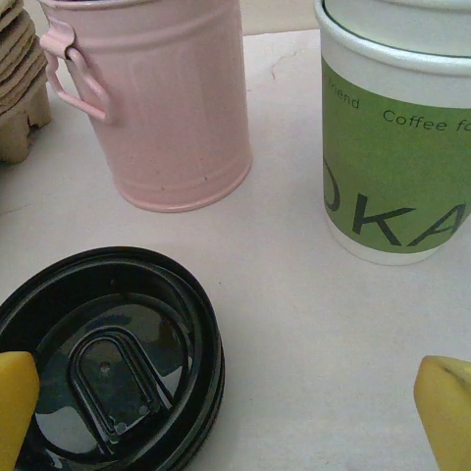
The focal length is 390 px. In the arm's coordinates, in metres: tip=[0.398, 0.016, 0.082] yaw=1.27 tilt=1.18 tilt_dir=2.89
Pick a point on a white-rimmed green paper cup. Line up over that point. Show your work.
White-rimmed green paper cup: at (423, 128)
Going straight down, the gripper lands at: (245, 441)
Error right in the picture ≈ 0.063 m
Error up in the picture ≈ 0.068 m
Picture right, in the arm's axes = (cos(yaw), sin(yaw)) = (cos(1.27), sin(1.27)) = (0.296, 0.955)
Picture up, in the arm's axes = (-sin(yaw), cos(yaw)) = (-0.955, 0.296)
Move = error right · picture right + error up · picture up = 0.063 · (0.296, 0.955) + 0.068 · (-0.955, 0.296) = (-0.046, 0.080) m
New position = tip + move = (0.398, 0.016) + (-0.046, 0.080) = (0.352, 0.096) m
Distance to move = √((-0.046)² + 0.080²) = 0.092 m
Lined up before the move (within 0.02 m)? 0.092 ≥ 0.02, so no
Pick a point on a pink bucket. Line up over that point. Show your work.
Pink bucket: at (155, 66)
Going straight down, the gripper lands at: (245, 441)
Error right in the picture ≈ -0.028 m
Error up in the picture ≈ 0.121 m
Picture right, in the arm's axes = (cos(yaw), sin(yaw)) = (cos(1.27), sin(1.27)) = (0.296, 0.955)
Picture up, in the arm's axes = (-sin(yaw), cos(yaw)) = (-0.955, 0.296)
Move = error right · picture right + error up · picture up = -0.028 · (0.296, 0.955) + 0.121 · (-0.955, 0.296) = (-0.124, 0.009) m
New position = tip + move = (0.398, 0.016) + (-0.124, 0.009) = (0.274, 0.025) m
Distance to move = √((-0.124)² + 0.009²) = 0.124 m
Lined up before the move (within 0.02 m)? 0.124 ≥ 0.02, so no
